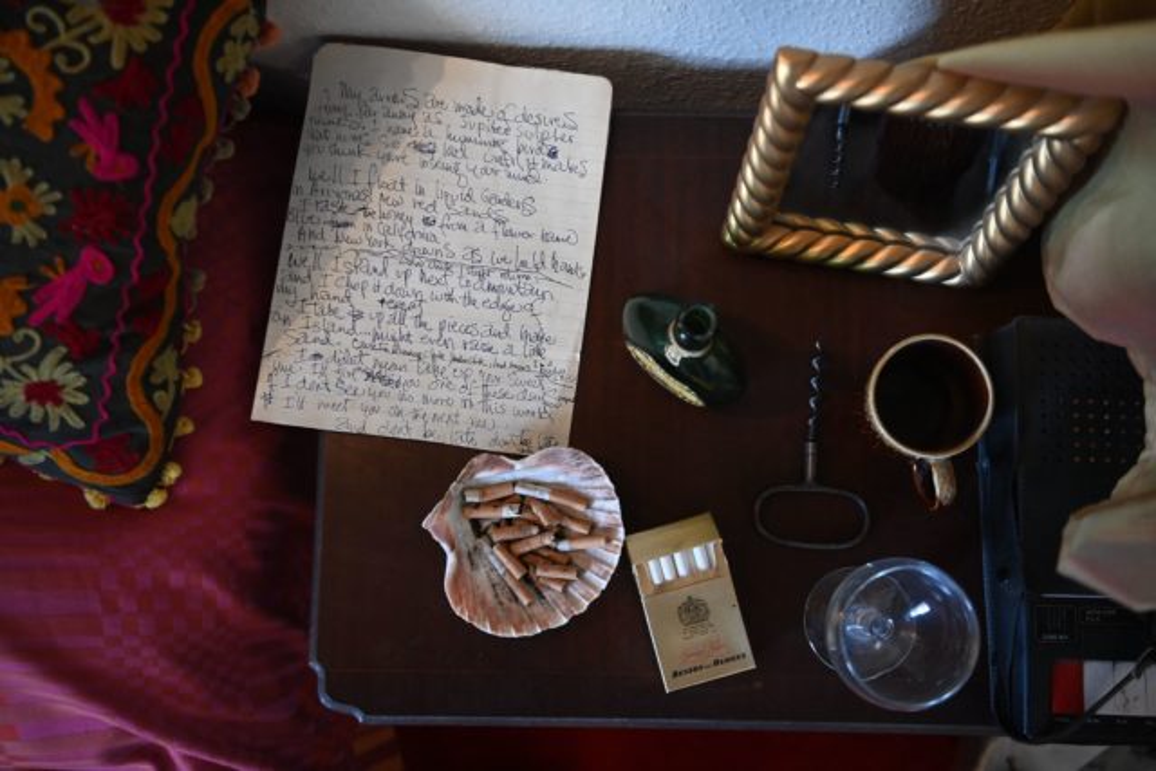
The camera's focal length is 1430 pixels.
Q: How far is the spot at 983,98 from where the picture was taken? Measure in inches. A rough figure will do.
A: 26
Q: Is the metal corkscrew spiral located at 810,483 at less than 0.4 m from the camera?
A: No.
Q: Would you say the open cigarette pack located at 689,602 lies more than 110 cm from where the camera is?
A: No.
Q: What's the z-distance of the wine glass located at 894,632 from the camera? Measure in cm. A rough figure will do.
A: 76
